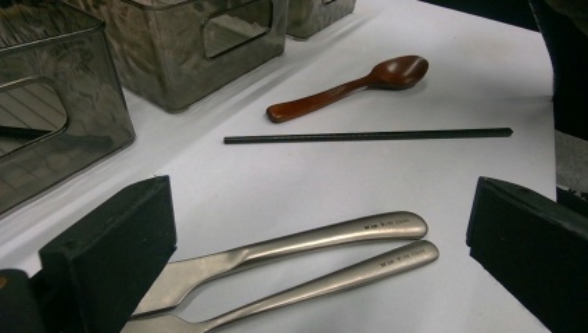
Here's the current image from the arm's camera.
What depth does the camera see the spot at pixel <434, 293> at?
15.5 cm
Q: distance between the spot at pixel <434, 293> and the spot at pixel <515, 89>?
27.3 cm
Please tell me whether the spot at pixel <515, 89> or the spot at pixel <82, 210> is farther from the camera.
The spot at pixel <515, 89>
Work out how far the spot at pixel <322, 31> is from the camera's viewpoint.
36.9 cm
